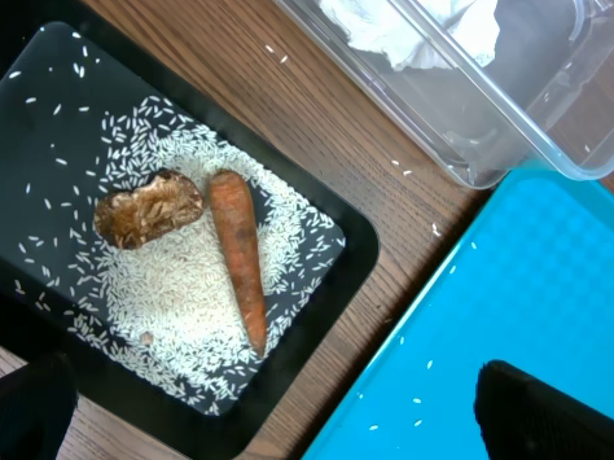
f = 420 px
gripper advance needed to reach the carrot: 16.2 cm
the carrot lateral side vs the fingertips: left
